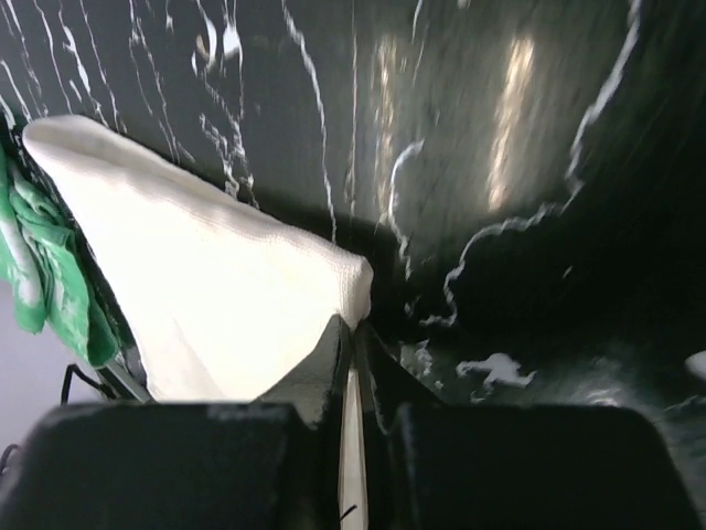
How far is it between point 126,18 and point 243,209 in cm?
8.4

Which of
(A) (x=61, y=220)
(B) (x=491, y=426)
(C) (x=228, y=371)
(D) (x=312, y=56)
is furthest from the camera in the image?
(A) (x=61, y=220)

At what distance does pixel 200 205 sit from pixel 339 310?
80 millimetres

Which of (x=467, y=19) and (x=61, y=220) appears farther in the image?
(x=61, y=220)

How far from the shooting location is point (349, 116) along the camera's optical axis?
0.373 ft

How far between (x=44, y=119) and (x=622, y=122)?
28.5 cm

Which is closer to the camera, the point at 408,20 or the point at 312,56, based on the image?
the point at 408,20

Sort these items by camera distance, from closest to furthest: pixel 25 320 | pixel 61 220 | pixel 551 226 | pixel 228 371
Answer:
pixel 551 226 → pixel 228 371 → pixel 61 220 → pixel 25 320

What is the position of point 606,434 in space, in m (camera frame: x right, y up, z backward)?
(0.019, -0.013, -0.033)

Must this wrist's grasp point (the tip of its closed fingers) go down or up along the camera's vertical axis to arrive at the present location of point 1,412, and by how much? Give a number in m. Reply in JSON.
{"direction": "down", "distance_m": 0.218}

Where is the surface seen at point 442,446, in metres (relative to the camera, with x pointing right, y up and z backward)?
(0.007, -0.014, -0.035)

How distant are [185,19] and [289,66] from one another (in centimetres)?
4.9

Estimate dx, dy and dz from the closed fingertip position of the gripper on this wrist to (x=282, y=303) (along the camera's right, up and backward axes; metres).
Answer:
(-0.027, 0.006, -0.020)

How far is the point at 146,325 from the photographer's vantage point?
1.019 ft

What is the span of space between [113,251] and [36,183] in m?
0.17

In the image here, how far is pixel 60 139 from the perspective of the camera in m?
0.24

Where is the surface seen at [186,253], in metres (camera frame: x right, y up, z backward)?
(-0.081, 0.008, -0.204)

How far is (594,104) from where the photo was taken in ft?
0.25

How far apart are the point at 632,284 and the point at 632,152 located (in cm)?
2.6

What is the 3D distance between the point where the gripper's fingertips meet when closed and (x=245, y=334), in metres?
0.08

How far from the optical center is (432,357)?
5.30 inches

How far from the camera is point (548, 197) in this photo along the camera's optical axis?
0.292 ft

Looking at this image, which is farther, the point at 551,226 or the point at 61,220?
the point at 61,220

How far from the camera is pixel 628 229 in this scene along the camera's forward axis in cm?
8.2

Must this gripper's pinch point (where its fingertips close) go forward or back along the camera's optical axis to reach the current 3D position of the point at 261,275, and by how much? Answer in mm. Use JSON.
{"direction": "forward", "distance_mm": 19}

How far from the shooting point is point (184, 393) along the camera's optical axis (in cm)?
32.9

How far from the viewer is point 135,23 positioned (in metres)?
0.16
